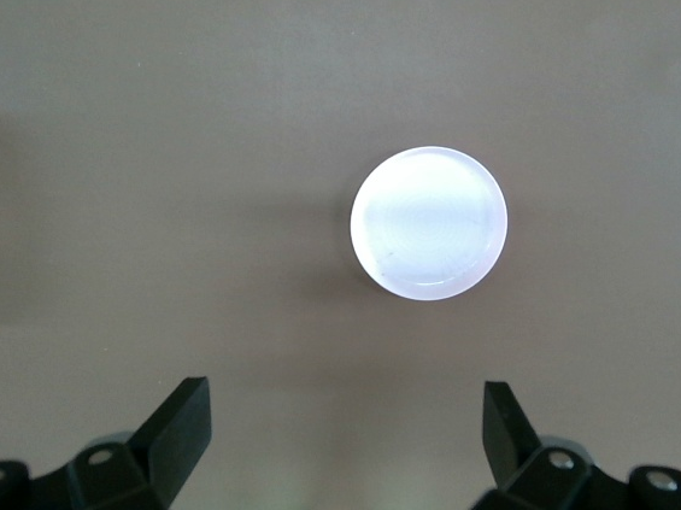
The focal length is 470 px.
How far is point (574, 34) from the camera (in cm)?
53.3
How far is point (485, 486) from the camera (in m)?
0.638
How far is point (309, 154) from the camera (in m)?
0.546
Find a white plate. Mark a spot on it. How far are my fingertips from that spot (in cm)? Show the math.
Where the fingertips would meet: at (350, 392), depth ≈ 16.4 cm
White plate: at (430, 209), depth ≈ 55.6 cm
Forward = object depth − fingertip depth = 55.6 − 16.4 = 39.2 cm
Right of the fingertips ≈ 6.9 cm
Down from the fingertips ≈ -7.6 cm
Distance = √(forward² + right² + down²) = √(39.2² + 6.9² + (-7.6)²) = 40.5 cm
